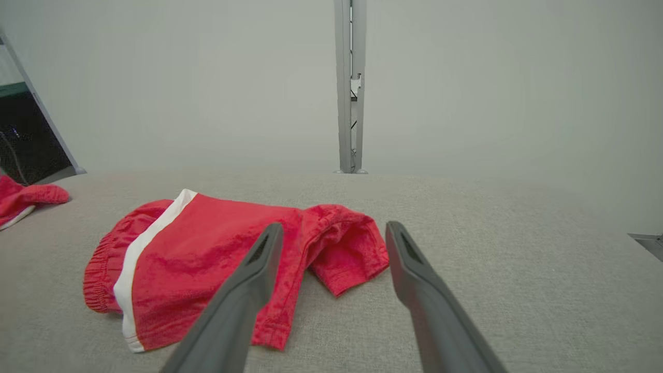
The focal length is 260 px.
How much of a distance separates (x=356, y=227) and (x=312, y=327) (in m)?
0.097

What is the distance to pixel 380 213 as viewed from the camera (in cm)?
34.8

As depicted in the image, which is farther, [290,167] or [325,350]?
[290,167]

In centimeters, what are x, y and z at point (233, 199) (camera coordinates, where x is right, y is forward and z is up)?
(-15.0, 39.1, 1.0)

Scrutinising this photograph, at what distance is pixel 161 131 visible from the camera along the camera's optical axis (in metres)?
0.790

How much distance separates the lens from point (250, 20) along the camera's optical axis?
0.605 metres

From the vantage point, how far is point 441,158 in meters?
0.720

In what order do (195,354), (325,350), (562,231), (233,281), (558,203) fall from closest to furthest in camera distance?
1. (195,354)
2. (233,281)
3. (325,350)
4. (562,231)
5. (558,203)

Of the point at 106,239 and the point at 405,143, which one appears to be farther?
the point at 405,143

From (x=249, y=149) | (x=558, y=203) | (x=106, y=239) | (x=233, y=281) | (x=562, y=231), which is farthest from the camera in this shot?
(x=249, y=149)

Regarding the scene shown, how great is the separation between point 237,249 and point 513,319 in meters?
0.248

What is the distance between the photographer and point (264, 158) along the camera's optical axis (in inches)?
31.23

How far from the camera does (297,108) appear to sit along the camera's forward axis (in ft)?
2.298

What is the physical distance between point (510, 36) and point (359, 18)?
0.338 meters

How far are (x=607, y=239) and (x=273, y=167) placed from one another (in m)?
0.744

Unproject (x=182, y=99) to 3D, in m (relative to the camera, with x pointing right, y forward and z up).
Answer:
(-0.429, 0.729, 0.306)

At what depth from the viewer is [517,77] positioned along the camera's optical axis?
589mm

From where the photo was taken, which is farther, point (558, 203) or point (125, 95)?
point (125, 95)

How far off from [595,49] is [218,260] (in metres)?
0.848

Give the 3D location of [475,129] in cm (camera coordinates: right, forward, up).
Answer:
(37.9, 66.4, 20.1)

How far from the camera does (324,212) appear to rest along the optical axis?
0.739 feet

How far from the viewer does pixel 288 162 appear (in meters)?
0.791

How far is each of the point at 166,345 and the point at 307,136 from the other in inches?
24.54
